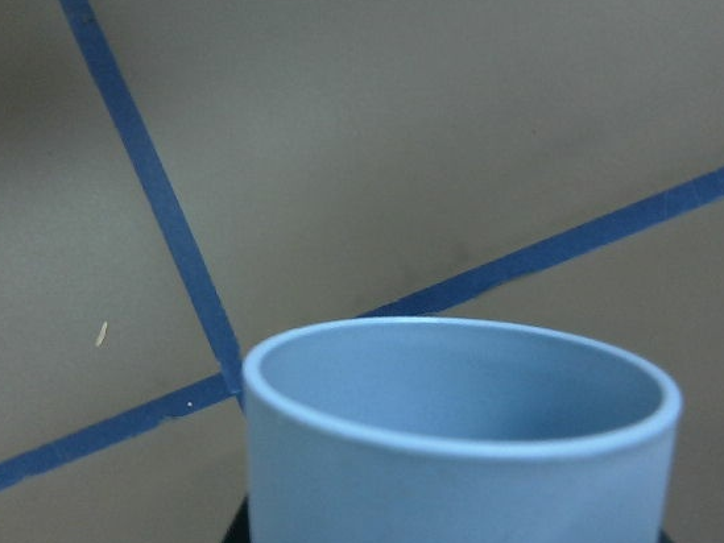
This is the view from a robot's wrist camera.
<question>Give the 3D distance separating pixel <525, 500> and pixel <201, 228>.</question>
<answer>164 mm</answer>
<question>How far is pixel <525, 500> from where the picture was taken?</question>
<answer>90 mm</answer>
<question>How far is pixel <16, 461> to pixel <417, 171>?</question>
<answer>183 mm</answer>
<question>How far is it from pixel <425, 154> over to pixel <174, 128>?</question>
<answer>90 mm</answer>
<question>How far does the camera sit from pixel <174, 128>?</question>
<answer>223 mm</answer>
